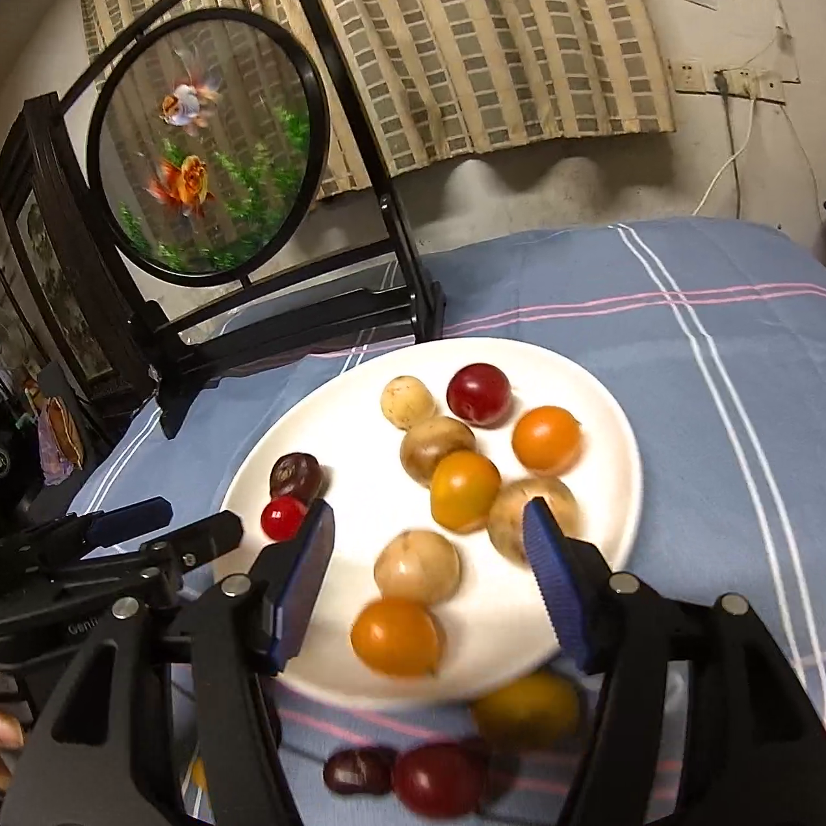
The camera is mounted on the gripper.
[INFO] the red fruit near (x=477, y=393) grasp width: 0.040 m.
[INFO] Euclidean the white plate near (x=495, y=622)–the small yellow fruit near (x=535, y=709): 0.055 m.
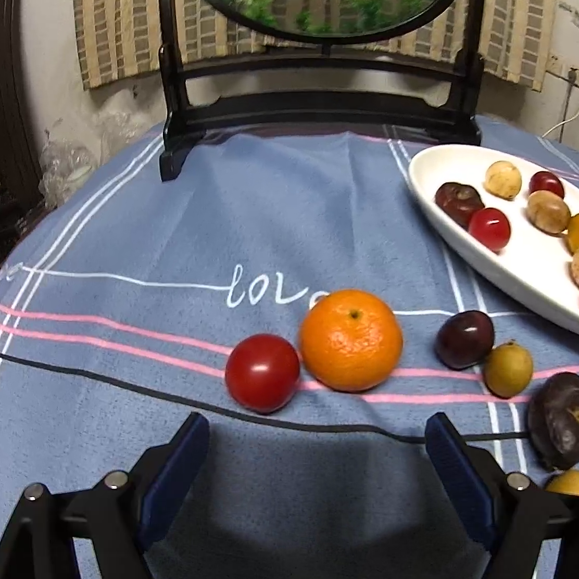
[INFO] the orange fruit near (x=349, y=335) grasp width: 0.042 m.
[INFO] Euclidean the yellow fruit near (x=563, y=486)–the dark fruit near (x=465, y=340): 0.083 m.
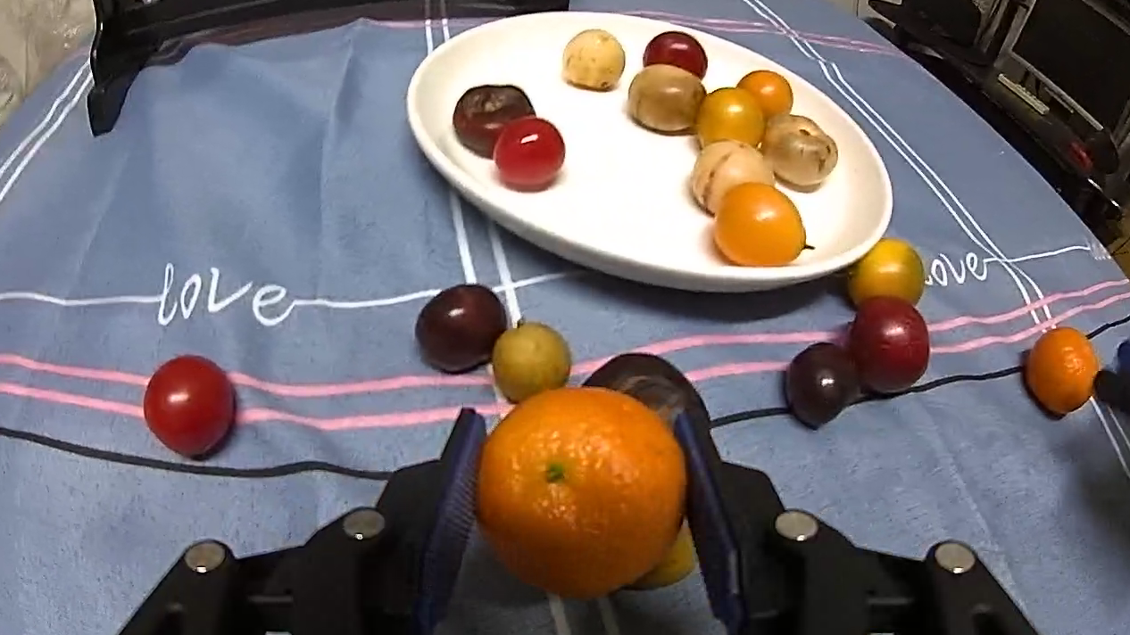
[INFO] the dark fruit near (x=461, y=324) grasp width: 0.031 m.
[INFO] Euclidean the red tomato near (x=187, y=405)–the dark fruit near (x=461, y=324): 0.093 m.
